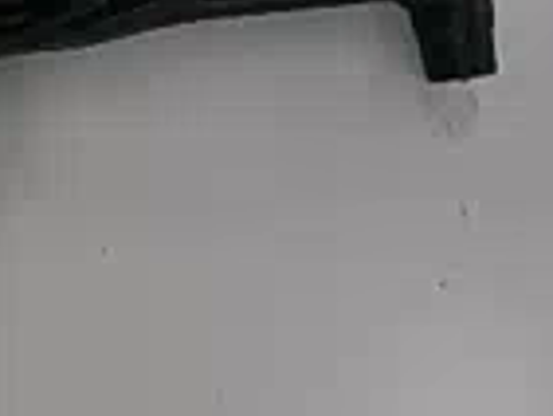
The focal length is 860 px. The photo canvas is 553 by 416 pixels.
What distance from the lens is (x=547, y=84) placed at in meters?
0.302

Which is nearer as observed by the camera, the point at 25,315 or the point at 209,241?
the point at 25,315

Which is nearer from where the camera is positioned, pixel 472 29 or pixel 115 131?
pixel 115 131

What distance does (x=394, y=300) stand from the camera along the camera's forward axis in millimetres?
277

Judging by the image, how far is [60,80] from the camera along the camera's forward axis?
9.03 inches

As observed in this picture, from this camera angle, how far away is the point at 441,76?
265 mm

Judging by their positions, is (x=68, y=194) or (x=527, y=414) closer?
(x=68, y=194)

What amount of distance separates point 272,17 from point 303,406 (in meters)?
0.117

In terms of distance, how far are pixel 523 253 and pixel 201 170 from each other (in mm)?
120

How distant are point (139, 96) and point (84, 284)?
0.178ft

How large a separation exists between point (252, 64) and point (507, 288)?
0.385 ft

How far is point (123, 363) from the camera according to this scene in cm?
24.0

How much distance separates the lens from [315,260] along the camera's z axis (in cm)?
26.5

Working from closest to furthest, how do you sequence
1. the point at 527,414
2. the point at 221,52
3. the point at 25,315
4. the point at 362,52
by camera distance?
the point at 25,315 < the point at 221,52 < the point at 362,52 < the point at 527,414

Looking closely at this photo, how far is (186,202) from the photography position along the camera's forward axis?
247mm

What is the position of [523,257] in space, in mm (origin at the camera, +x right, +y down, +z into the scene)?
(84, 16, 298)

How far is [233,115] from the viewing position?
0.826 feet

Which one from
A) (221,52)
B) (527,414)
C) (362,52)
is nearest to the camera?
(221,52)

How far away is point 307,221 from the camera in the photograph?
0.865ft

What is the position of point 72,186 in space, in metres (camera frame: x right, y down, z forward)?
(-0.056, -0.006, 0.232)

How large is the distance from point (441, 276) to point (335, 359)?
4.6 centimetres

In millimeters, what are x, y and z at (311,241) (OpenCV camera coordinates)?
(10, 10, 264)
